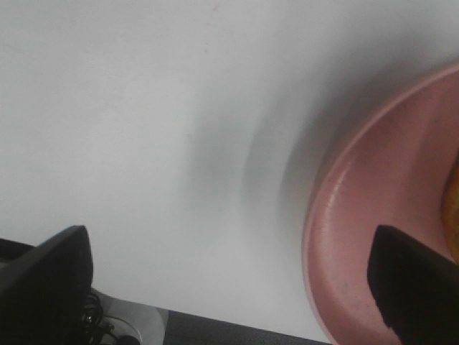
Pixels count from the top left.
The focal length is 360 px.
To line up with the pink plate at pixel column 351, row 223, the gripper must shift right.
Measured from the fingertips, the burger at pixel column 454, row 215 is 0.161 m away.
Looking through the camera, the pink plate at pixel column 351, row 223 is about 0.221 m away.
